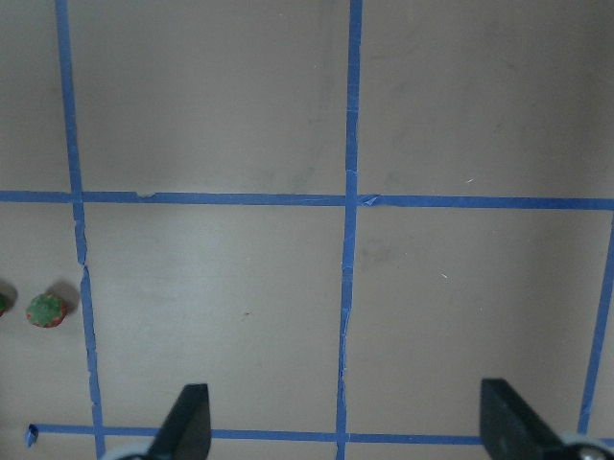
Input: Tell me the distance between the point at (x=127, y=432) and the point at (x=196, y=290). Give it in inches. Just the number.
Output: 6.7
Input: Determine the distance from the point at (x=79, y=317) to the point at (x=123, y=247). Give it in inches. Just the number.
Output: 3.3
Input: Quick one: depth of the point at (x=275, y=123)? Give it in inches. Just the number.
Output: 14.8
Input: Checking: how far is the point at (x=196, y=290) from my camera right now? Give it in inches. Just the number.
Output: 16.1
